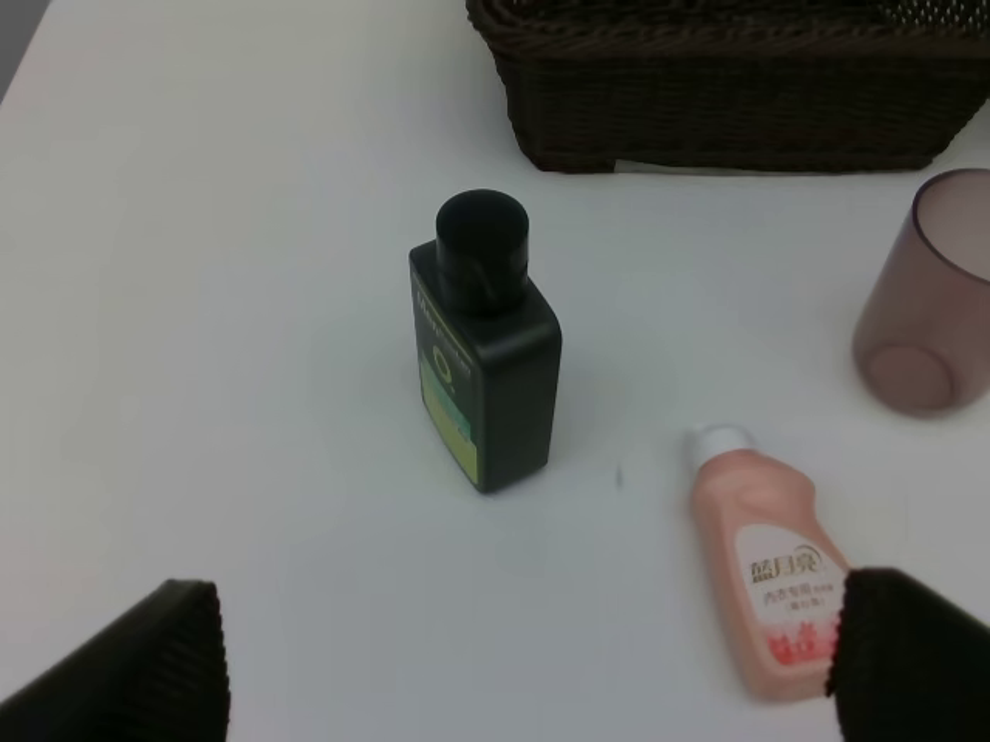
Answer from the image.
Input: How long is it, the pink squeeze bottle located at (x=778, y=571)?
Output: 11.3 cm
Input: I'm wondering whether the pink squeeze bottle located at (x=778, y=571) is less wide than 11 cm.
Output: Yes
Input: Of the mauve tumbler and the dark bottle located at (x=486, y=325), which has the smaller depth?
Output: The dark bottle
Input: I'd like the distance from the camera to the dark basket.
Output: 48.3 cm
